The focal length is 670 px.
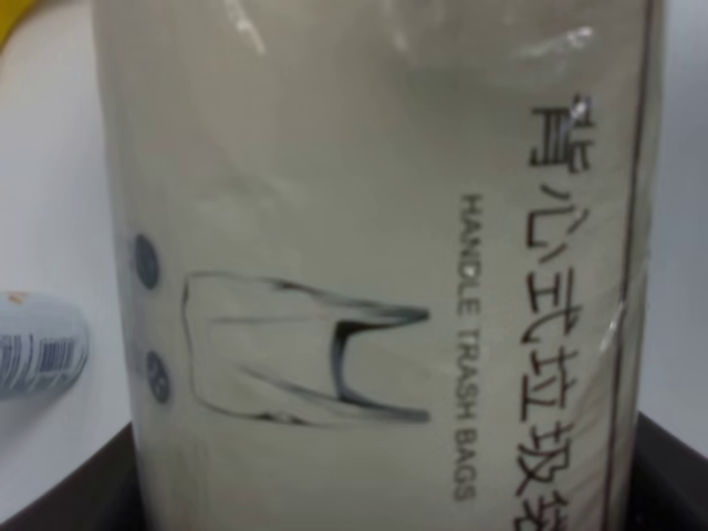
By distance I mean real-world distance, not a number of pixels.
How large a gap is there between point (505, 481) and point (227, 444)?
27 mm

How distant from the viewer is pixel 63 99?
0.346 m

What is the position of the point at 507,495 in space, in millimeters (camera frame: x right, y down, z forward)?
(14, 22, 65)

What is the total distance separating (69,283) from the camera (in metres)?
0.337

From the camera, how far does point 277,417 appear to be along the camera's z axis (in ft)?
0.201

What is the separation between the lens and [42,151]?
34.6 centimetres

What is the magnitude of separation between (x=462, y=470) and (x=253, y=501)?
20 mm

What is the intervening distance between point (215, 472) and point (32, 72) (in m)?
0.346

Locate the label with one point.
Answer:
[365, 266]

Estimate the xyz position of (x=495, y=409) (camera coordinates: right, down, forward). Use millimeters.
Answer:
(13, 13, 62)

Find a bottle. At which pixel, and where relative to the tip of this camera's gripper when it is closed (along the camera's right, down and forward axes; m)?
(39, 356), offset (-0.141, 0.011, 0.173)

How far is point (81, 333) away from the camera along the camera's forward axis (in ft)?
1.058

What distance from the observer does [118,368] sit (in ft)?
1.071

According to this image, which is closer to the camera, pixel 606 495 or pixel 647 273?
pixel 606 495

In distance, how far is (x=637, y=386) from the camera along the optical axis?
0.833 feet

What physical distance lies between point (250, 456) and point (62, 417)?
0.305 meters

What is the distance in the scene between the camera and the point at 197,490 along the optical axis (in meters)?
0.069

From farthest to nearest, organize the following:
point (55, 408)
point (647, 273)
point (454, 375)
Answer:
point (55, 408) → point (647, 273) → point (454, 375)

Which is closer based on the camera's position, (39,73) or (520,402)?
(520,402)
